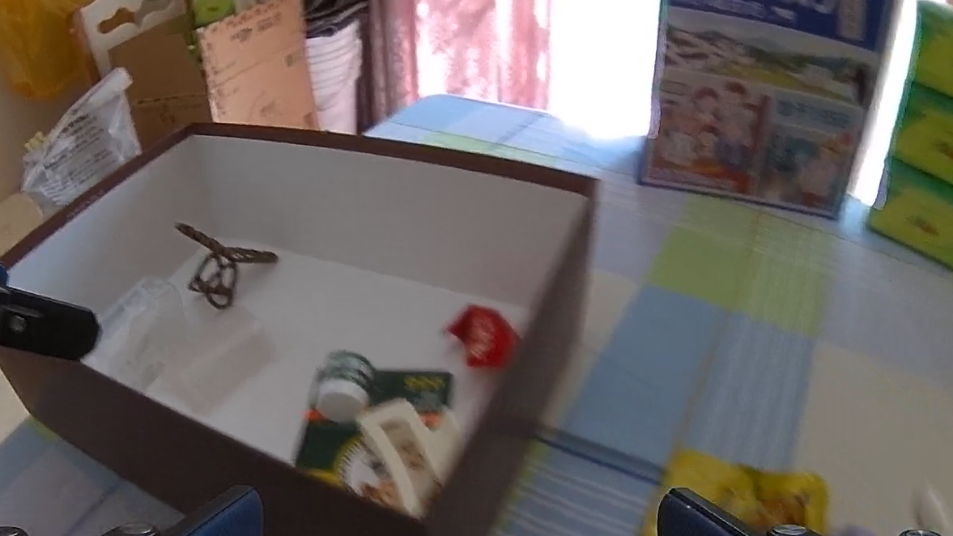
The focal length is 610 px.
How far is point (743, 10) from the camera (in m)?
0.423
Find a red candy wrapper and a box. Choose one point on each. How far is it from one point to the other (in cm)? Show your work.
Red candy wrapper: at (482, 329), depth ≈ 37.7 cm
Box: at (383, 234), depth ≈ 44.2 cm
Difference across the image ≈ 10.1 cm
Depth difference = 44.2 − 37.7 = 6.5 cm
Straight-line distance = √(difference across the image² + depth difference²) = √(10.1² + 6.5²) = 12.0 cm
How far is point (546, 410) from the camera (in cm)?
37.0
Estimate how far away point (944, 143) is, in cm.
41.4
